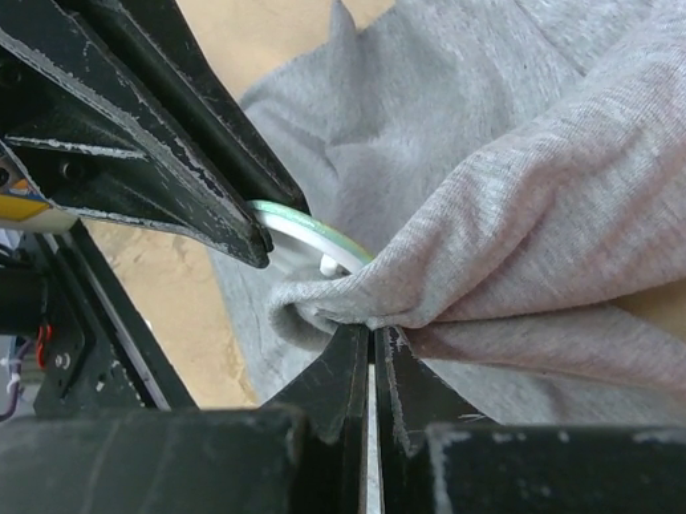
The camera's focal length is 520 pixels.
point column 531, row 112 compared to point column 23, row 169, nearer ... Point column 23, row 169
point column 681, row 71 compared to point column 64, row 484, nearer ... Point column 64, row 484
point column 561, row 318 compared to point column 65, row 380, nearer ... Point column 561, row 318
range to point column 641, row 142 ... 5.4 inches
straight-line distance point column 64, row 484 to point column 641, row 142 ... 6.0 inches
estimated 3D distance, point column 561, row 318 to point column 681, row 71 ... 3.1 inches
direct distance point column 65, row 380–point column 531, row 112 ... 17.2 inches
